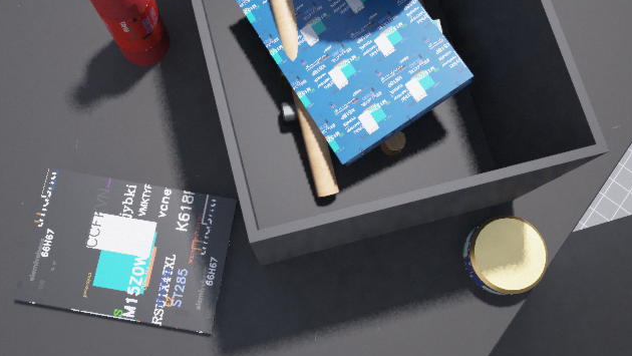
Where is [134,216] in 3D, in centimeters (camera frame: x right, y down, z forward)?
(-20.3, 4.3, 69.0)

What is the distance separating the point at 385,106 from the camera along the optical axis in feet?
2.13

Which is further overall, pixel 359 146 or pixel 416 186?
pixel 416 186

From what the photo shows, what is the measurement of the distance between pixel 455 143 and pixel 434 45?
0.14 m

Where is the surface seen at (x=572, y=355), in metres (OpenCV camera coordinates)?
(0.450, 0.311, 1.108)

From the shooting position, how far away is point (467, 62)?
730 millimetres

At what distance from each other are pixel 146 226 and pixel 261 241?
24.9 centimetres

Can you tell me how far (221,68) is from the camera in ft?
2.43

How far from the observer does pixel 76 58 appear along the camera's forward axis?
73.7 cm

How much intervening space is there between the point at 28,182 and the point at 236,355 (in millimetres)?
309

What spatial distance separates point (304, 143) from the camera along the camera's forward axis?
0.72 metres

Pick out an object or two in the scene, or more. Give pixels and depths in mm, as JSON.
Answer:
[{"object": "cylinder", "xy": [394, 143], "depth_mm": 704}, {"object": "hammer", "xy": [285, 24], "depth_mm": 677}]

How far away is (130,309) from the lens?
2.192 ft

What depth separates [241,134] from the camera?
72.3cm

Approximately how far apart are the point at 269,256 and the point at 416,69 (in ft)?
0.80

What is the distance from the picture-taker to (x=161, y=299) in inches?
26.46
